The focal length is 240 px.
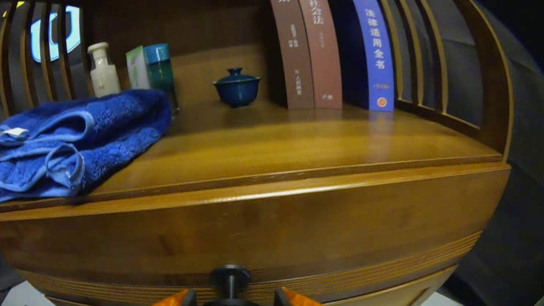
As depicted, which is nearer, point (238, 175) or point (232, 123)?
point (238, 175)

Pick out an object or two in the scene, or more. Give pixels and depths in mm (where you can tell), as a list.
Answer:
- drawer (273,233): 121 mm
- black knob (230,294)
- small blue lidded cup (236,87): 329 mm
- pale bottle (103,71): 288 mm
- tabletop (287,144): 175 mm
- folded blue towel (72,144)

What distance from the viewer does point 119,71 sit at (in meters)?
0.392

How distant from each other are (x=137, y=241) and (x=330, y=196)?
113mm

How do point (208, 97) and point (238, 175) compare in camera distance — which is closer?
point (238, 175)

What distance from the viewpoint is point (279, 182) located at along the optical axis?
0.418 ft

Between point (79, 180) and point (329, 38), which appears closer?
point (79, 180)

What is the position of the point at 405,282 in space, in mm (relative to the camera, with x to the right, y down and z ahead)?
(132, 125, 164)

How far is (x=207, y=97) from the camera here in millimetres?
447

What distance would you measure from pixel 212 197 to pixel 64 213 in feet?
0.329

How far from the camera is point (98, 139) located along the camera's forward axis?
14.1cm

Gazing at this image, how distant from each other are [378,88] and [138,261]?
1.136 feet

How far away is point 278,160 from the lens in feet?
0.479

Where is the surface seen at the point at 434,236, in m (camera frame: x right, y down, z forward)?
(0.130, 0.063, 0.143)

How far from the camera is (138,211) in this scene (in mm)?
106

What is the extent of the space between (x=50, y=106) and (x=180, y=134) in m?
0.180

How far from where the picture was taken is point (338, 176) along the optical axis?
0.131m

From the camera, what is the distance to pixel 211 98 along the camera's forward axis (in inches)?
17.66
